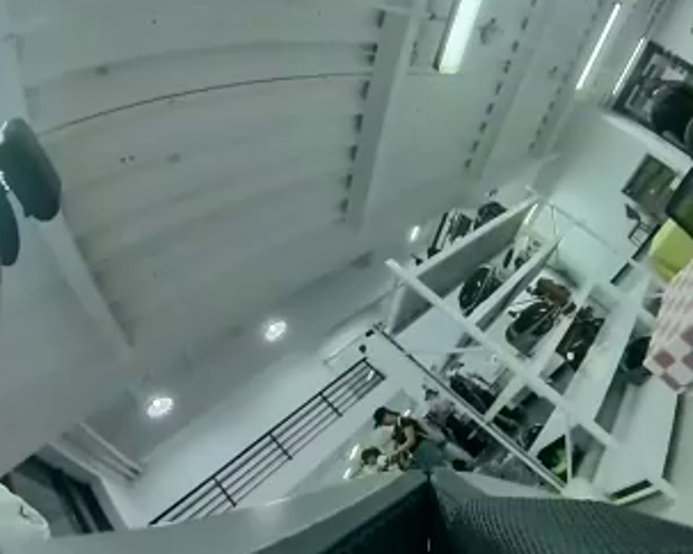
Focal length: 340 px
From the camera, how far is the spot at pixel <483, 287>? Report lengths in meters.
2.085
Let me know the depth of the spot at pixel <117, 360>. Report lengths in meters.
2.052
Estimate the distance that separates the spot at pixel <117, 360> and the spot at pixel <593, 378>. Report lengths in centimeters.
299.1
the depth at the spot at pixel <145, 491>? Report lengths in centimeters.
646.8
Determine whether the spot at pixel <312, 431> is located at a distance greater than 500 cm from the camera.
yes
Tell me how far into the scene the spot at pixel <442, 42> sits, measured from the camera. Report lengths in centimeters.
192.9
